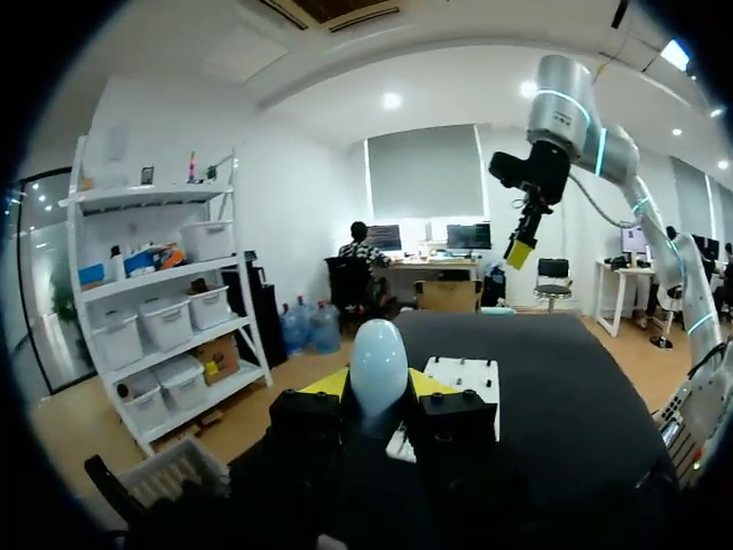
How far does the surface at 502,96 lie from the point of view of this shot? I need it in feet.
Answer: 5.6
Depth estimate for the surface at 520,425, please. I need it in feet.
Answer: 0.9
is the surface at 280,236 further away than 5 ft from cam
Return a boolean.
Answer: true
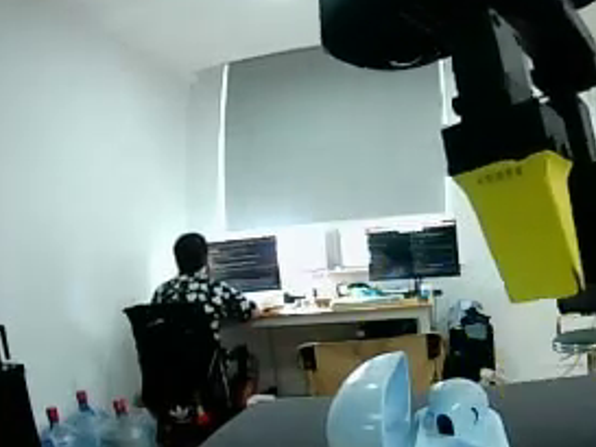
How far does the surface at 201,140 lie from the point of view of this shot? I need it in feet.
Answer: 11.1
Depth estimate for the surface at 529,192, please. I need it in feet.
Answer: 0.3
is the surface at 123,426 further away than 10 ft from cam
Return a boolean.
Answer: false
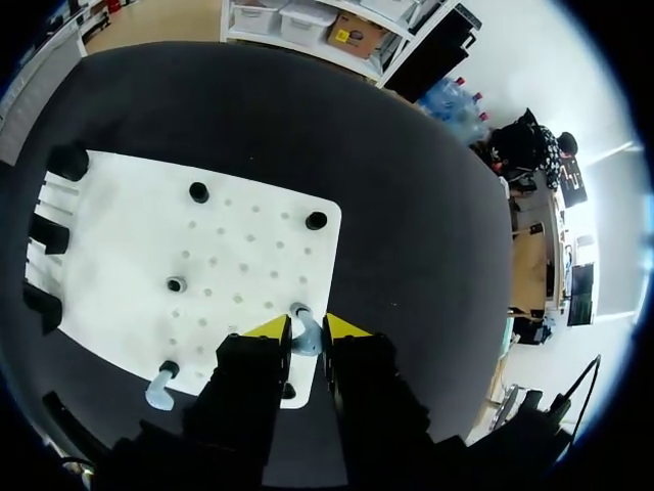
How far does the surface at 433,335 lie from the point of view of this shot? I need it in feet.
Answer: 0.6
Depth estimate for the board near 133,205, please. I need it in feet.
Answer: 0.4
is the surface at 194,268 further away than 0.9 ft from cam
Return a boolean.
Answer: false
